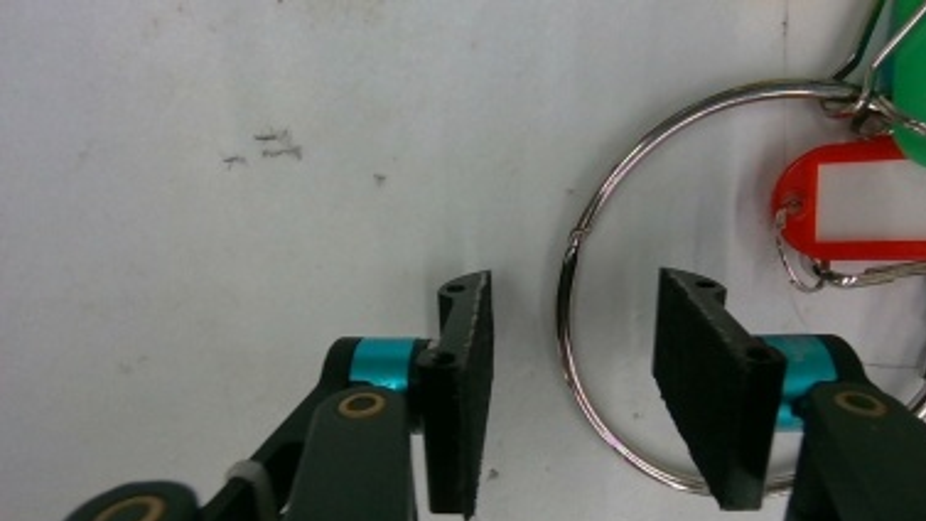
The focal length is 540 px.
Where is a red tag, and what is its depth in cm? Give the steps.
Pixel: (873, 207)
Opposite edges: (906, 158), (906, 259)
Size in pixels = 259 - 158 = 101 px
True size ~ 1.8 cm
Depth = focal length * true size / size in pixels = 540 * 1.8 / 101 = 9.6 cm
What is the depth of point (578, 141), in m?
0.10
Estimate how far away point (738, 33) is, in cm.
10.0
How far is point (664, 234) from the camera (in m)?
0.11
